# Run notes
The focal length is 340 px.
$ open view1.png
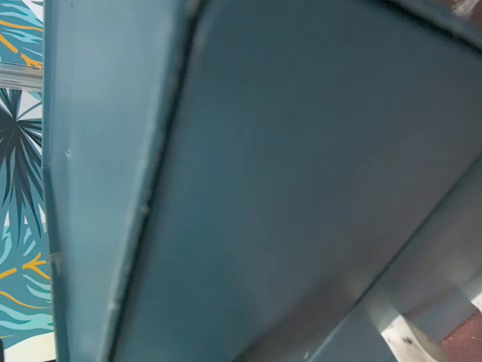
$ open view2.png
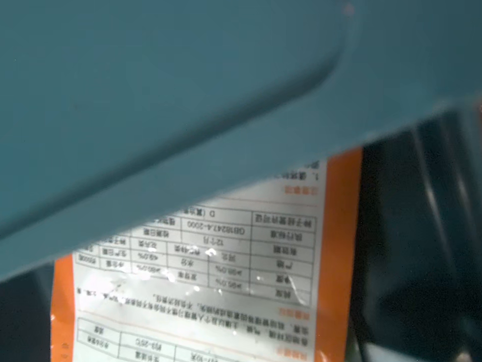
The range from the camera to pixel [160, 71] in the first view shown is 4.3 cm.
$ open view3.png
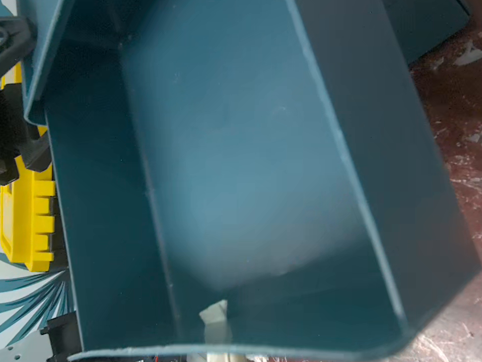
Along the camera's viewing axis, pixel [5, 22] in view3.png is 21.4 cm out.
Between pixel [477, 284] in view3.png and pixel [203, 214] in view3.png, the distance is 18.7 cm.
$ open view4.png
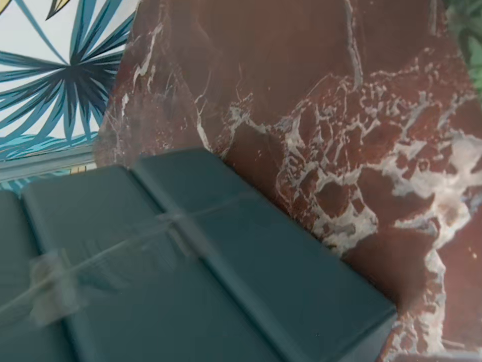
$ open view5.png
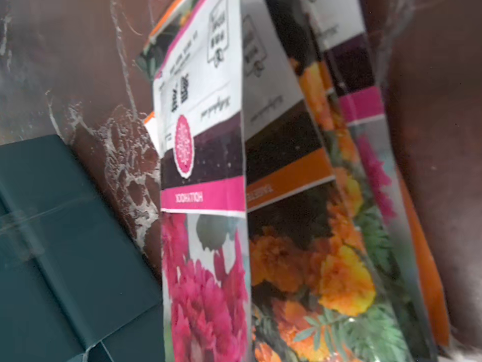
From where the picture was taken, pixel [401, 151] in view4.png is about 16.8 cm away.
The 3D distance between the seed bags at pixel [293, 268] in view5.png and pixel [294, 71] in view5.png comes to 7.5 cm.
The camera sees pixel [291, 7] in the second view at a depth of 3.5 cm.
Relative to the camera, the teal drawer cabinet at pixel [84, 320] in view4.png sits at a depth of 15.3 cm.
